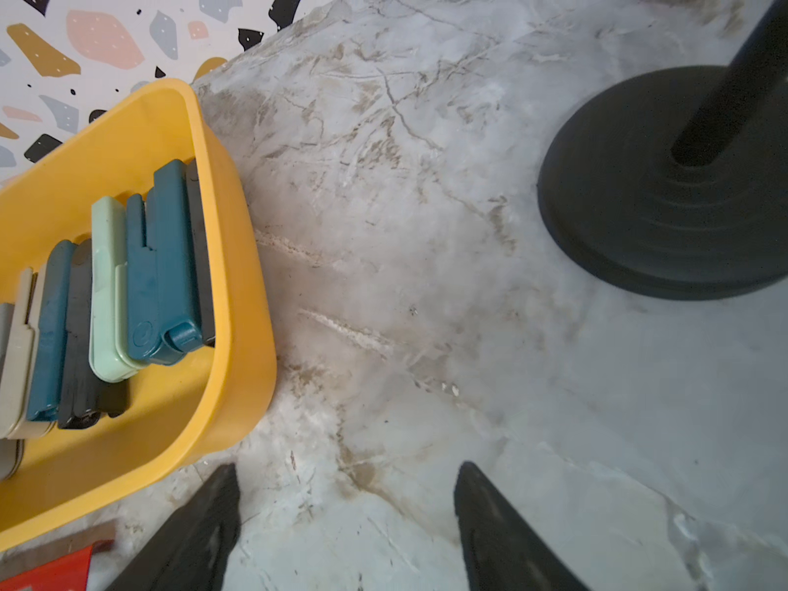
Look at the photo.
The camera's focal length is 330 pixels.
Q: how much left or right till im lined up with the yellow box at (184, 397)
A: 113 mm left
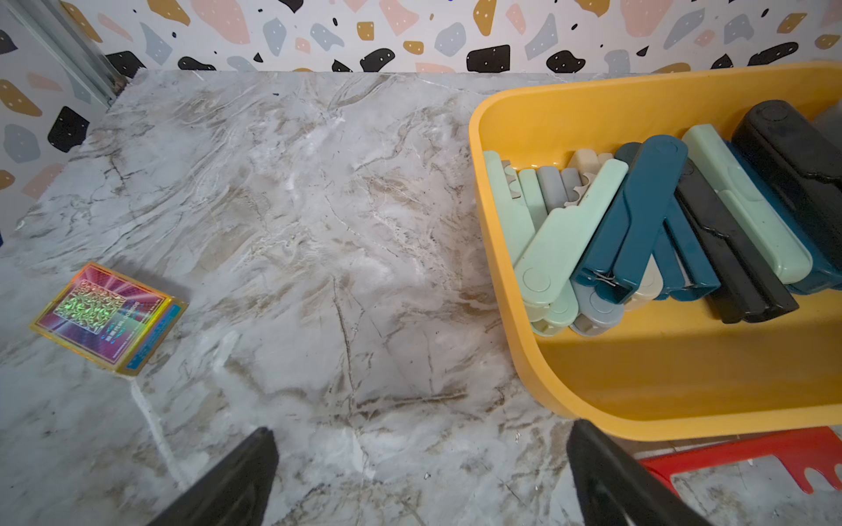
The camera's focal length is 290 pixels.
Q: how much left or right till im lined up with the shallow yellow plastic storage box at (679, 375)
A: 185 mm right
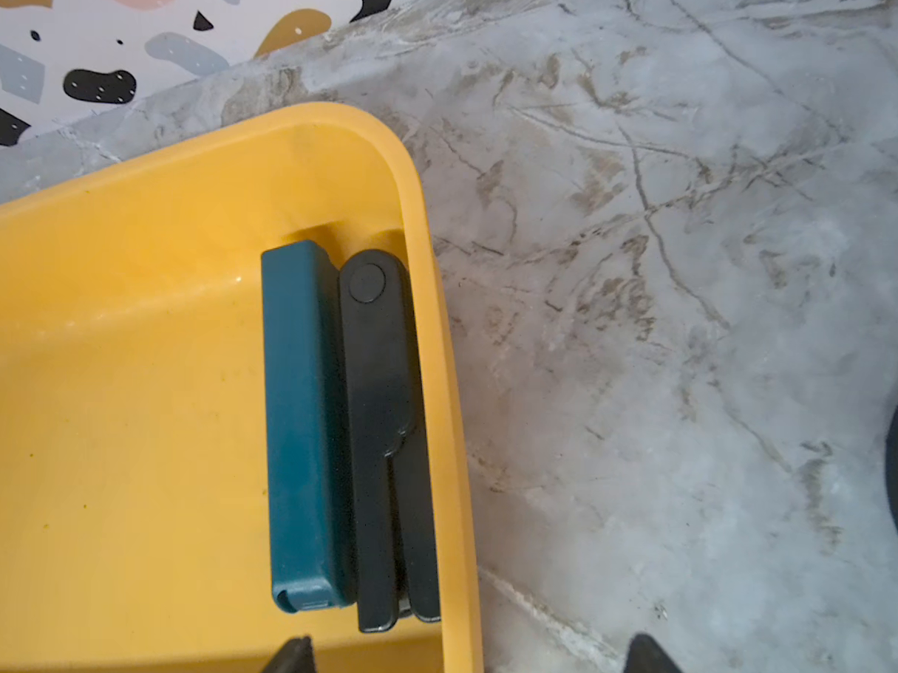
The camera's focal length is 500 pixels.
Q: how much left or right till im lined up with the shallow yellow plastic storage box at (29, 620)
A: 225 mm left
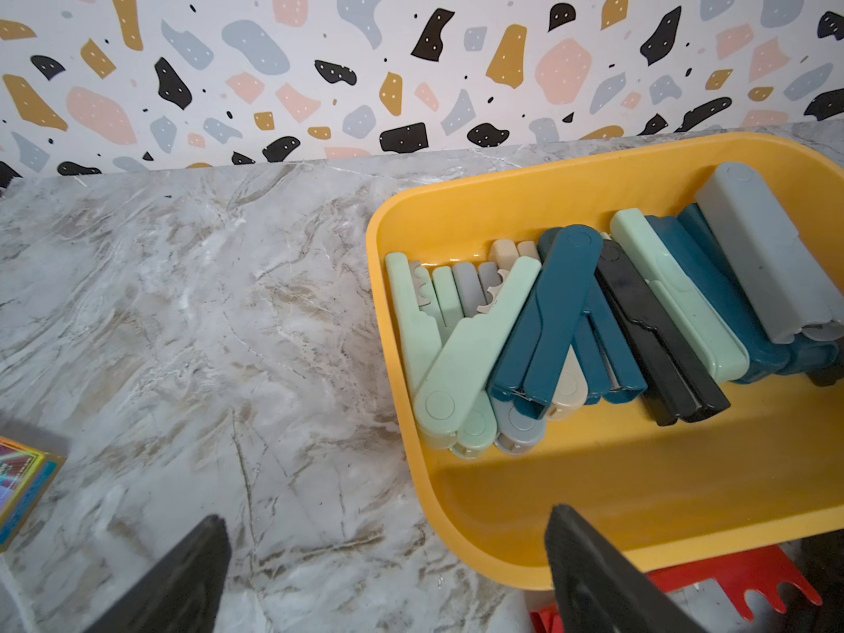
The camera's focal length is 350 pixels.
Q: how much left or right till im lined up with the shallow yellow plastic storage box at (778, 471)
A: 254 mm right
